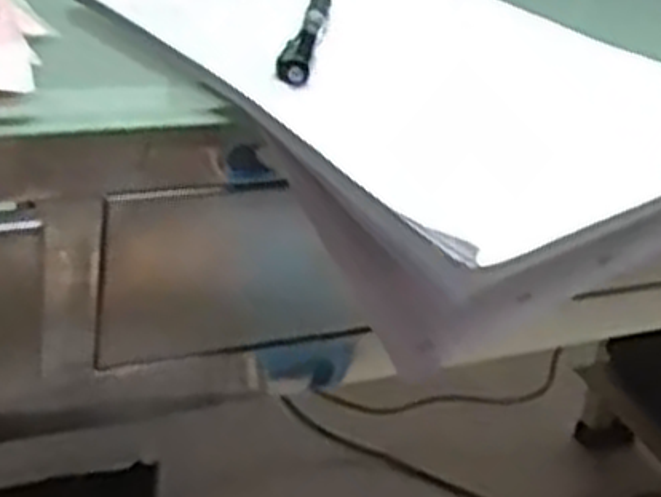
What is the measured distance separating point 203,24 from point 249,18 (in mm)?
33

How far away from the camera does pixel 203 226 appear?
55.5 centimetres

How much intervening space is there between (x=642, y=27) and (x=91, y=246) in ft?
2.576

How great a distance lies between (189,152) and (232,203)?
0.116 ft

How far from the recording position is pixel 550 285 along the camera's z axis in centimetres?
52.1

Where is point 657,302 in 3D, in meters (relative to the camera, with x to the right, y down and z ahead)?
(0.192, 0.032, 0.720)

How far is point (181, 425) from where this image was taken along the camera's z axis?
1.343 metres

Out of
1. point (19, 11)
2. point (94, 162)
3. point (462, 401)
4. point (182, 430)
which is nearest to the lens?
point (94, 162)

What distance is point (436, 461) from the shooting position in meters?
1.591

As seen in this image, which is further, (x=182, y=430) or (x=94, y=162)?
(x=182, y=430)

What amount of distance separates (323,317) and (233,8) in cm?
18.2

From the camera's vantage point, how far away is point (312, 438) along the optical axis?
4.654 ft

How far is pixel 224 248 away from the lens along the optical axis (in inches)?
22.20

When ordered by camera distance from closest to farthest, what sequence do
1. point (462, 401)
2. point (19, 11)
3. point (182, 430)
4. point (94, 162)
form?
point (94, 162) → point (19, 11) → point (182, 430) → point (462, 401)

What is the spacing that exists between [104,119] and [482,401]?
44.64 inches

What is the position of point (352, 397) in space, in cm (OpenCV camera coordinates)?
(2.6, 17.5, 146.4)

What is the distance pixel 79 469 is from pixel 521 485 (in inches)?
24.35

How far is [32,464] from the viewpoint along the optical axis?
126.6 cm

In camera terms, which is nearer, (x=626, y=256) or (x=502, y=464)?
(x=626, y=256)

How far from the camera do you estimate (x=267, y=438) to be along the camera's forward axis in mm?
1402

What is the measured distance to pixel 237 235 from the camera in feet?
1.844

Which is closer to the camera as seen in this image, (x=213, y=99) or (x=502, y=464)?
(x=213, y=99)

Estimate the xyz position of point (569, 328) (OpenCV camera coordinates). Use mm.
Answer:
(134, 45, 692)
